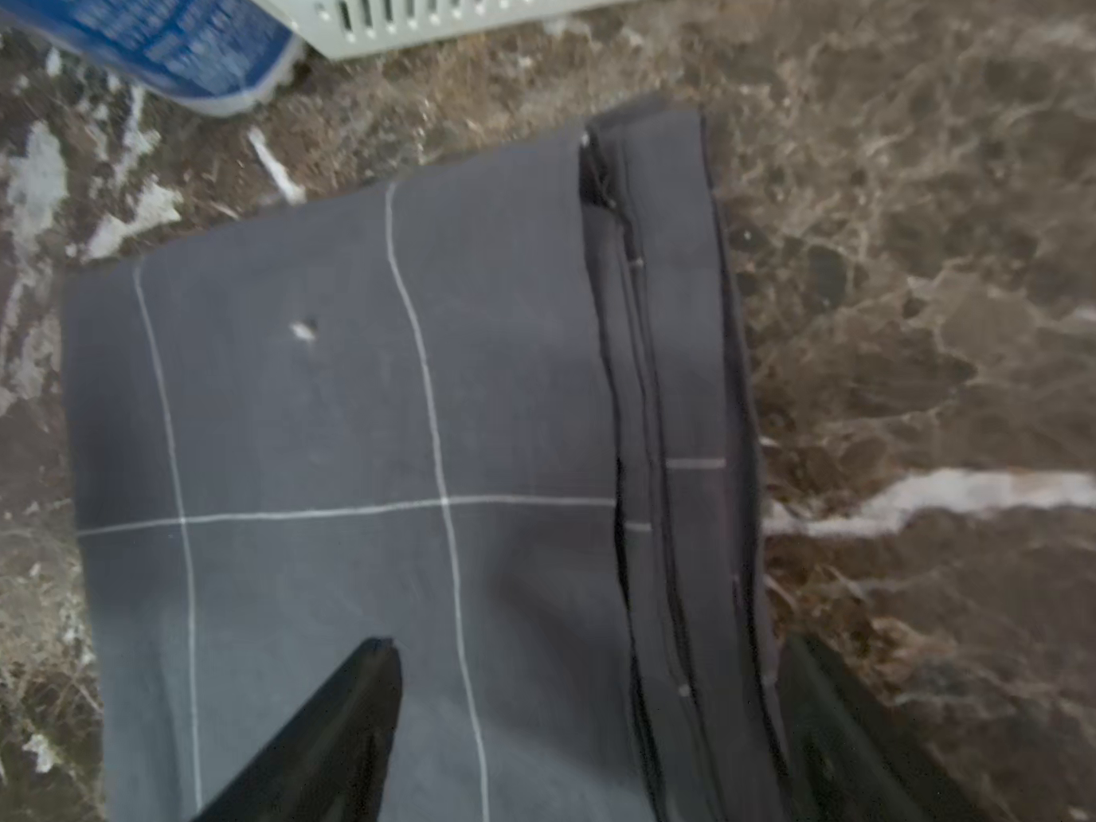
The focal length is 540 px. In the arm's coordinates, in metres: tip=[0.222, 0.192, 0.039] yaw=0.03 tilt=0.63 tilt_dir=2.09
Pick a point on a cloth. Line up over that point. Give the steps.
Cloth: at (586, 712)
Going straight down, the gripper lands at: (610, 634)
Offset right in the image ≈ -0.005 m
Offset up in the image ≈ -0.016 m
Image right, in the arm's axes = (cos(yaw), sin(yaw)) = (cos(0.03), sin(0.03)) = (1.000, 0.030)
Image up, in the arm's axes = (-sin(yaw), cos(yaw)) = (-0.030, 1.000)
Move = offset right × image right + offset up × image up = -0.005 × (1.000, 0.030) + (-0.016) × (-0.030, 1.000) = (-0.005, -0.016) m
Goal = tip + move = (0.222, 0.192) + (-0.005, -0.016) = (0.217, 0.176) m
Length of the move = √((-0.005)² + (-0.016)²) = 0.017 m
Lined up to begin with (within 0.02 m)? 0.017 < 0.02, so yes
